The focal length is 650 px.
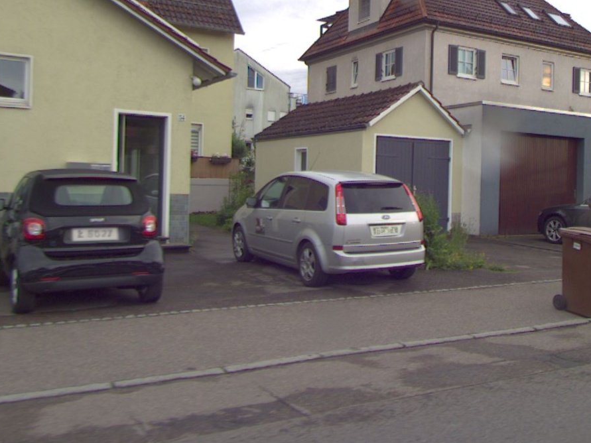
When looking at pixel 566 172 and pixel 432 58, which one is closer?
pixel 566 172

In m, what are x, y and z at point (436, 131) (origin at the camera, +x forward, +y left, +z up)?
(16.05, -3.53, 2.17)

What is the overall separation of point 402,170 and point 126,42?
22.8 feet

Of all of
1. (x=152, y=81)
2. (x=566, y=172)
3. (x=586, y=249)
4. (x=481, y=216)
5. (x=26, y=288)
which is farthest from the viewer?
(x=566, y=172)

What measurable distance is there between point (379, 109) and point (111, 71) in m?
5.98

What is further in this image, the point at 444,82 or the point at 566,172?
the point at 444,82

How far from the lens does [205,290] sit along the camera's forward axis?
8757mm

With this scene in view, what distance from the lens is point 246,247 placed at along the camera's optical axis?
37.4 feet

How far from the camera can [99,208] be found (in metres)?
7.71

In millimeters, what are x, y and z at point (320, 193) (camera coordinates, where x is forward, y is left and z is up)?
(8812, -343, 358)

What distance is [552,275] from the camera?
10244 mm

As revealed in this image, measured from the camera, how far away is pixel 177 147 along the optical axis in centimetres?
1308

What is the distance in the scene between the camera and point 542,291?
9.09m

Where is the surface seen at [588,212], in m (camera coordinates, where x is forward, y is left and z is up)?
(14.29, -6.61, 0.19)

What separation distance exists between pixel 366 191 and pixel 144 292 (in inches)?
127

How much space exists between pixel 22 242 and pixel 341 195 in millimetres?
3961

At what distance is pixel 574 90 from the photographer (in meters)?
28.8

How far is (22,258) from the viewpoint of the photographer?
7.33m

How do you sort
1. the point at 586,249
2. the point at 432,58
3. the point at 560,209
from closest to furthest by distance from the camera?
1. the point at 586,249
2. the point at 560,209
3. the point at 432,58

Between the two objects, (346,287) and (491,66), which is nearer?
(346,287)

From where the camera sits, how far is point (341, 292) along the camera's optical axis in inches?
345

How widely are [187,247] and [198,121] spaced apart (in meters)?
12.6

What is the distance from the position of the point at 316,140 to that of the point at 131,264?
31.3 ft
